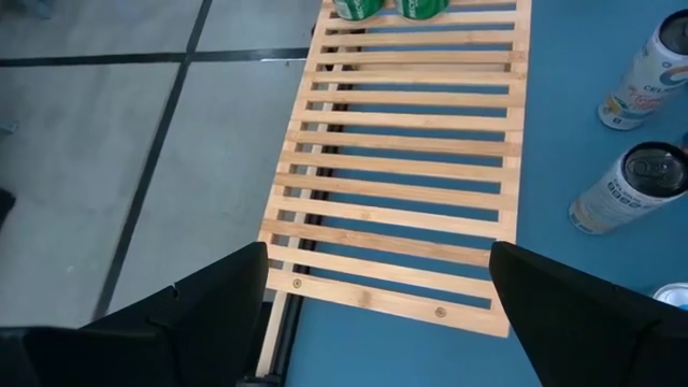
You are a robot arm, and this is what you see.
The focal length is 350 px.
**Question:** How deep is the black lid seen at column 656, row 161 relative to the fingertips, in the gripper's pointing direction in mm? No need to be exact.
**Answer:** about 208 mm

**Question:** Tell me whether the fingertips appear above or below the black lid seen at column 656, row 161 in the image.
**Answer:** below

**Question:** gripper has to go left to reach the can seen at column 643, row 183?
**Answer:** no

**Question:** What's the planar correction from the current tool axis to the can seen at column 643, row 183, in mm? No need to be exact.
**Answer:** right by 254 mm, down by 38 mm

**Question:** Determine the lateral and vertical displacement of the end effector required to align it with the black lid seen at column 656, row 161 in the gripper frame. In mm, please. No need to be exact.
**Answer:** right by 269 mm, down by 21 mm

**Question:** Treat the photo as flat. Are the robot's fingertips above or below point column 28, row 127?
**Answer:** below

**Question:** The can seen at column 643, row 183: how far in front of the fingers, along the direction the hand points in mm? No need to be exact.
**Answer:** about 198 mm

